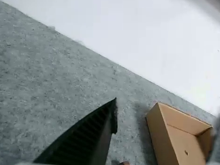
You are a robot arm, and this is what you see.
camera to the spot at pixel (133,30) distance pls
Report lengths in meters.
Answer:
0.455 m
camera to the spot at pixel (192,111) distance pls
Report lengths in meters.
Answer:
0.542 m
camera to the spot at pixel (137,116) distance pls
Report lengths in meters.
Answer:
0.393 m
